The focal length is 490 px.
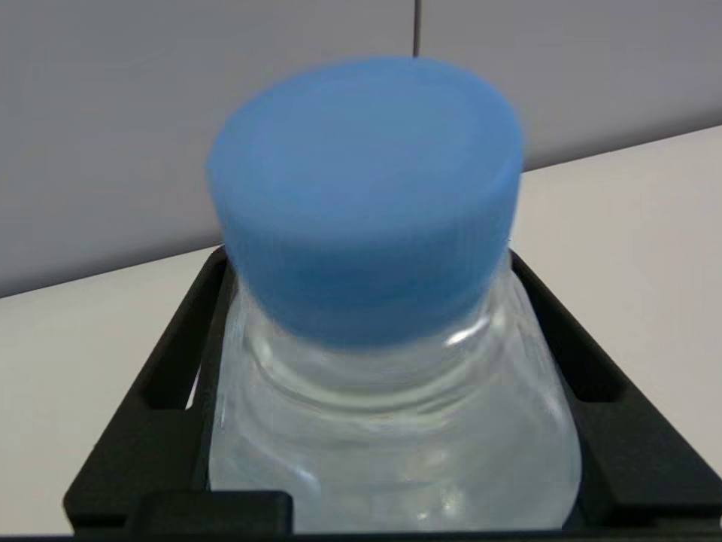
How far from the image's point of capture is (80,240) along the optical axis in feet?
0.91

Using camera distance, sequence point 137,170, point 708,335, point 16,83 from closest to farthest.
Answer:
point 16,83, point 708,335, point 137,170

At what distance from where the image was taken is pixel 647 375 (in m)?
0.22

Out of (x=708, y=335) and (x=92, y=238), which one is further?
(x=92, y=238)

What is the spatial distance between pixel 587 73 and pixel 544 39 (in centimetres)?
4.4

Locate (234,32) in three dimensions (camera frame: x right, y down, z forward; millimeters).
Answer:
(-60, -112, 224)

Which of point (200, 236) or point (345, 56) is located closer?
point (345, 56)

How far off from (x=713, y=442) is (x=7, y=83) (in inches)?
13.20

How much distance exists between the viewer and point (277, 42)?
0.768ft

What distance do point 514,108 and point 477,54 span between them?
0.153 ft

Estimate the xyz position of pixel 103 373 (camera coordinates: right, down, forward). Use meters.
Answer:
(-0.129, 0.051, 0.232)

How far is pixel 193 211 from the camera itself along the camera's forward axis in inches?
11.33

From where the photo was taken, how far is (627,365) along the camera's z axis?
8.83 inches

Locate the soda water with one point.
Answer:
(367, 225)

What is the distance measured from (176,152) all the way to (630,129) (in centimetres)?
30.4

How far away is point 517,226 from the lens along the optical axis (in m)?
0.29

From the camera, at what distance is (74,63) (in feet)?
0.69

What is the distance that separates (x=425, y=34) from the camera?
25.5 cm
